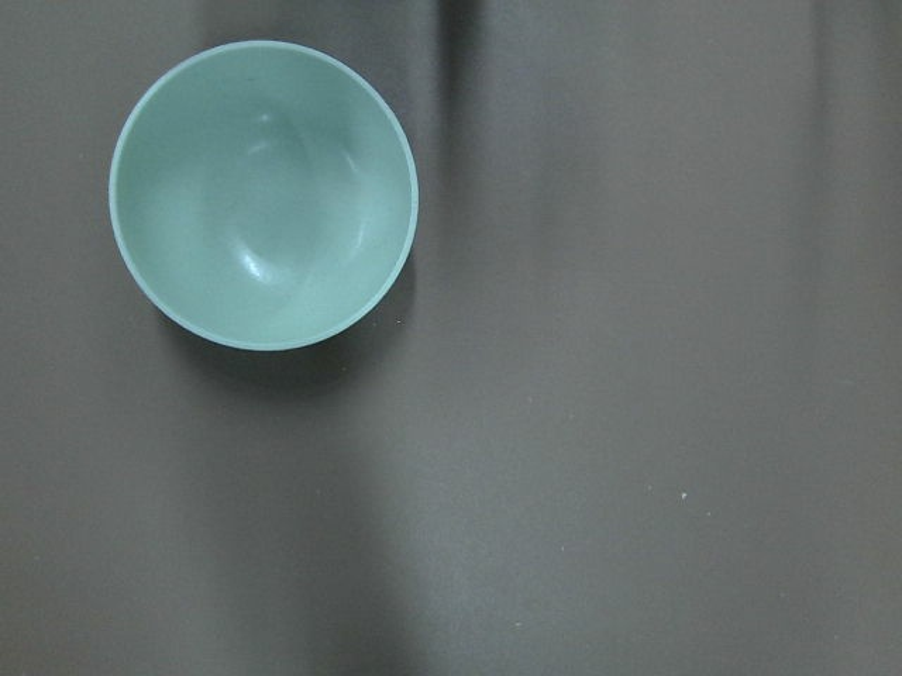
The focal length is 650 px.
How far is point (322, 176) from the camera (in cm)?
34.0
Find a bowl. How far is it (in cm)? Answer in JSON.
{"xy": [264, 197], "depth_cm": 34.0}
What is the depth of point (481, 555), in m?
0.355
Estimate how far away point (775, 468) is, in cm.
35.8
